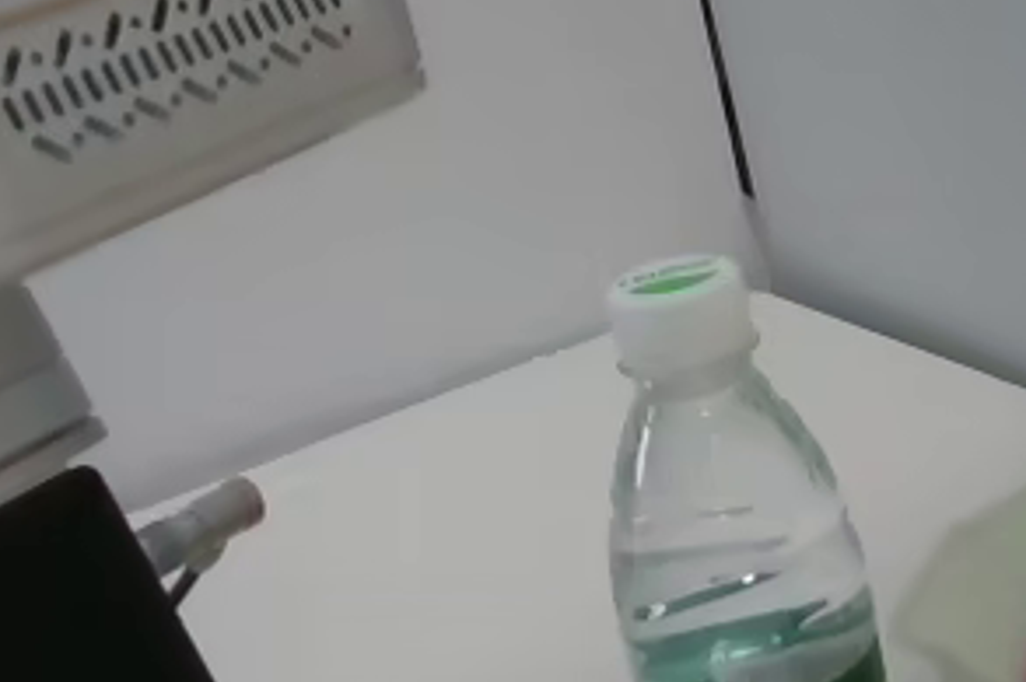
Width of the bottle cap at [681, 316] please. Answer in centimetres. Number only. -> 3.1
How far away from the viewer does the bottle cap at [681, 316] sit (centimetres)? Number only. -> 46.9
